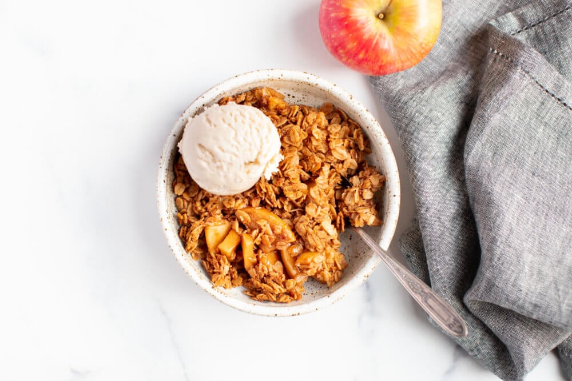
Operator: What's the camera depth reading for the metal spoon near (419,291)?
1. 26.2 in 2. 16.3 in 3. 41.9 in 4. 67.0 in
Robot: 2
Operator: the scoop of vanilla ice cream near (230,148) how wide
1. 0.9 in 2. 1.4 in 3. 2.3 in
Robot: 3
Operator: What's the apple crisp near (284,204)'s width?
1. 46.1 in 2. 10.7 in 3. 5.2 in 4. 22.2 in
Robot: 3
